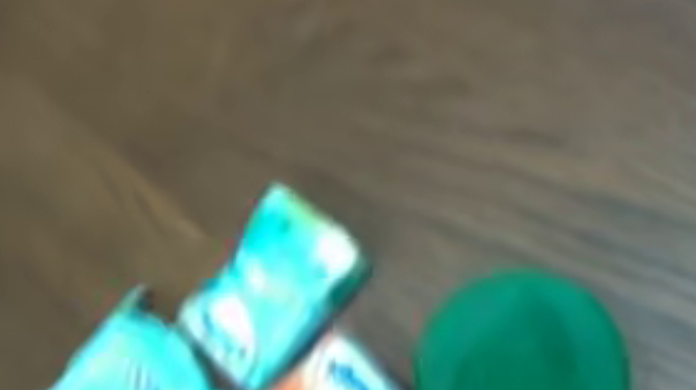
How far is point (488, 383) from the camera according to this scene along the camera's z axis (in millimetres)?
247

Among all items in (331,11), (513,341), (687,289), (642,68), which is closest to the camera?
(513,341)

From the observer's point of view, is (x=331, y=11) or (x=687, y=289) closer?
(x=687, y=289)

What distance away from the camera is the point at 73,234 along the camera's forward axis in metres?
0.406

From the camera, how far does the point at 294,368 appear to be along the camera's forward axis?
337 mm

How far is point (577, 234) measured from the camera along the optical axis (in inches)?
13.21

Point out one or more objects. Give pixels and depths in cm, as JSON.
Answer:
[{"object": "green-lidded jar", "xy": [523, 378], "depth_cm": 24.5}, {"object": "small teal packet", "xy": [277, 264], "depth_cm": 33.5}]

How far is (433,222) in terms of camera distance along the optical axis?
13.95 inches

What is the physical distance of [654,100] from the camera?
34.4 cm

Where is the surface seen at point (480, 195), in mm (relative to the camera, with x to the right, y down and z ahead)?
(57, 0, 352)

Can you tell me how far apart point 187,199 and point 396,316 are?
12.0 cm

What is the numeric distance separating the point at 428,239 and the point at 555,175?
60 mm

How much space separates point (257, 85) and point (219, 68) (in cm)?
2.4

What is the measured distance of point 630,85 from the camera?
1.144ft

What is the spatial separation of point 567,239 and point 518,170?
3.7 cm

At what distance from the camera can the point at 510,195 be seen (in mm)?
349

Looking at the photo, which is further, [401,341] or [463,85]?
[463,85]

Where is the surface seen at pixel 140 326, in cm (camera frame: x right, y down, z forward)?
(-9.4, 6.0, 36.0)
